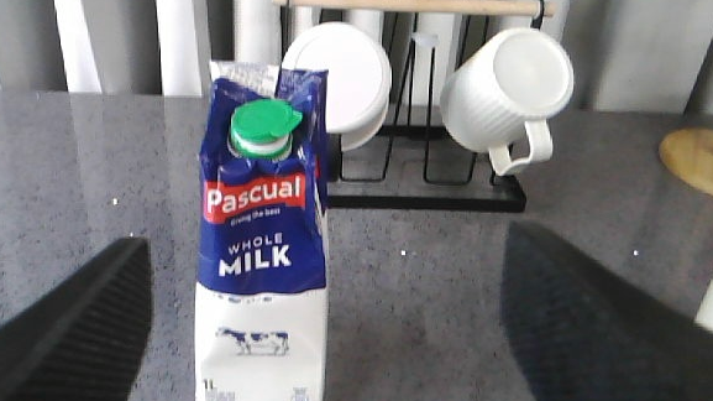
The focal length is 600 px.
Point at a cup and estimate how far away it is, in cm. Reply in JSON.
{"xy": [506, 92], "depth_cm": 46.0}
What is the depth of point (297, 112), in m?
0.304
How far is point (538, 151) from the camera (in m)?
0.463
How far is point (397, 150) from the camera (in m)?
0.629
